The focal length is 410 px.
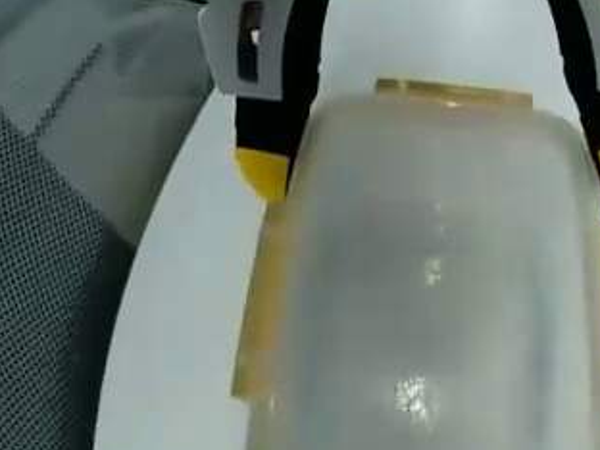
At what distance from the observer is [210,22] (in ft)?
0.358

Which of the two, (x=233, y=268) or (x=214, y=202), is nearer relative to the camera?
(x=233, y=268)

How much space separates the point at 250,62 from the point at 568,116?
0.705 ft

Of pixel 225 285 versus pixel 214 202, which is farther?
pixel 214 202

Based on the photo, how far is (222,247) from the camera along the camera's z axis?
0.720ft

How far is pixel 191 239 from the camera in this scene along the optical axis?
0.227m

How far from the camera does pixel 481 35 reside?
279mm

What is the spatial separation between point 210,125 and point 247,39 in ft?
0.549

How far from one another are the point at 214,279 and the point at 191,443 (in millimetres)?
82

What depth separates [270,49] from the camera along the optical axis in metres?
0.112

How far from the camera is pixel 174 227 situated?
9.25 inches

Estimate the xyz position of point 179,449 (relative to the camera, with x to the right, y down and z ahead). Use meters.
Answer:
(-0.065, 0.101, 0.171)

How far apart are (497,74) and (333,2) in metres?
0.167

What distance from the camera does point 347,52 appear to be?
0.287m

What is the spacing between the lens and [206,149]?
0.262m

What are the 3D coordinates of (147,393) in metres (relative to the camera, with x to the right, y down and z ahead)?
(-0.084, 0.079, 0.189)

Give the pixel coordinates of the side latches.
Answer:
[256, 320]

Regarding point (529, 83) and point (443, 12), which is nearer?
point (529, 83)

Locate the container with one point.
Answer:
(429, 339)
